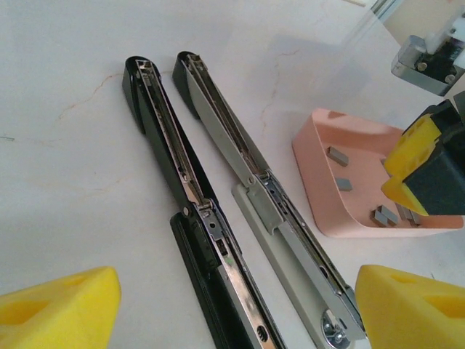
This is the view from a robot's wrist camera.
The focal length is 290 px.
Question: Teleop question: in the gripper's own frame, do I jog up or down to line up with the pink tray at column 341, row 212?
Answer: down

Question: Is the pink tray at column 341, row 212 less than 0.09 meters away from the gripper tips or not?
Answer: no

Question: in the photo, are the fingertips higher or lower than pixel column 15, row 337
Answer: higher

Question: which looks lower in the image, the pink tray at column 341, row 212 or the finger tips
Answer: the finger tips

